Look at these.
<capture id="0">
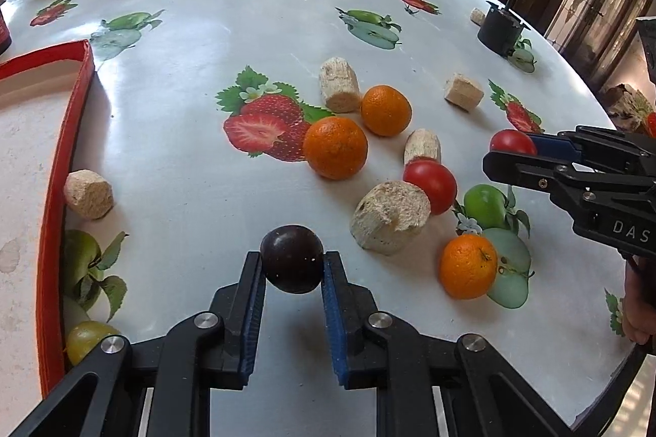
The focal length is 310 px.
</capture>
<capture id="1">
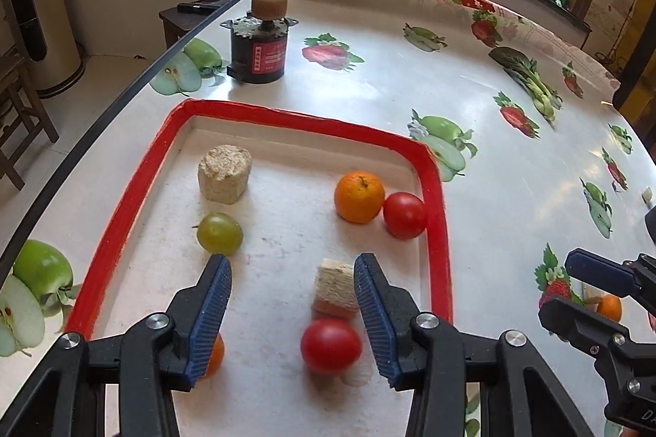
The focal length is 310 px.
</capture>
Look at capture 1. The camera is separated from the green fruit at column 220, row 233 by 0.176 m.
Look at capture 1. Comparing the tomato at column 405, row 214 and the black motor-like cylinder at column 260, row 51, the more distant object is the black motor-like cylinder.
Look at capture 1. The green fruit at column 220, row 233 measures 0.028 m across.
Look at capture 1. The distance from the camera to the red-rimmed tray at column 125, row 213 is 0.175 m.
